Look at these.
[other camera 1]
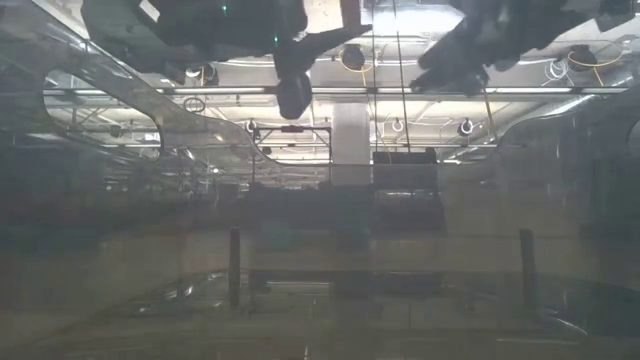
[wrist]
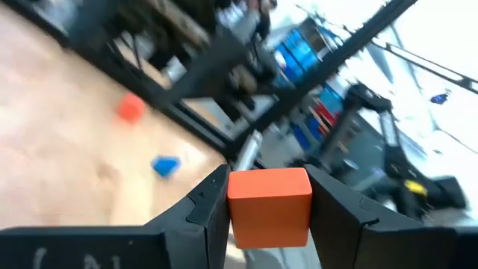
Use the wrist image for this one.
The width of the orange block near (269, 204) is 30 mm.
